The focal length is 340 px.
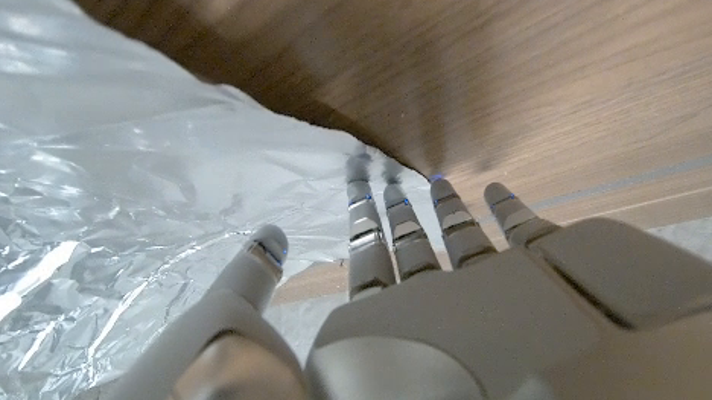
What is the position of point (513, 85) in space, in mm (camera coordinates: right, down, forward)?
(59, -39, 124)

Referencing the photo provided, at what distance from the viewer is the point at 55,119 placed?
0.111 m

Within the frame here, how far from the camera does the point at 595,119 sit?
15.0 centimetres

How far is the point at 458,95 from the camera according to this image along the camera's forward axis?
0.414 feet

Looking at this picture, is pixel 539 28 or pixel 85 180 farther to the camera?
pixel 85 180

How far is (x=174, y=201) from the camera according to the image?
0.565ft

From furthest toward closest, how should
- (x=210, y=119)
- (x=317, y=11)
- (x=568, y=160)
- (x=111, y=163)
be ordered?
1. (x=568, y=160)
2. (x=111, y=163)
3. (x=210, y=119)
4. (x=317, y=11)

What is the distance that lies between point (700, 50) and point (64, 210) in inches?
10.61

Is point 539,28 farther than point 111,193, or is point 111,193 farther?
point 111,193

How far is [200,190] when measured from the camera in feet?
0.543

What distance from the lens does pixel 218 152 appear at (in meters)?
0.138

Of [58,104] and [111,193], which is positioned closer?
[58,104]

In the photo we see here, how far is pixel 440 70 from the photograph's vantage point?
0.372 ft

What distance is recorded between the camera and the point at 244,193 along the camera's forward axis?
172 millimetres

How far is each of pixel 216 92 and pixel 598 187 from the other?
0.817 feet

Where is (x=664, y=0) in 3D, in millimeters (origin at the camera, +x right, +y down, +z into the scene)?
(90, -54, 95)

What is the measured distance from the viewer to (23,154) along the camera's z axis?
0.415 ft

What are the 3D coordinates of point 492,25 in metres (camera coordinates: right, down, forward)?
(0.041, -0.048, 0.098)

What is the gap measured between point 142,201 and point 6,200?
50mm

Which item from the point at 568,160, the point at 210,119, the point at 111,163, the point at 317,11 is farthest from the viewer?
the point at 568,160

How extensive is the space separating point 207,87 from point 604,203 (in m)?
0.296

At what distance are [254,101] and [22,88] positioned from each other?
0.211 feet

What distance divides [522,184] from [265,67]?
0.574 feet
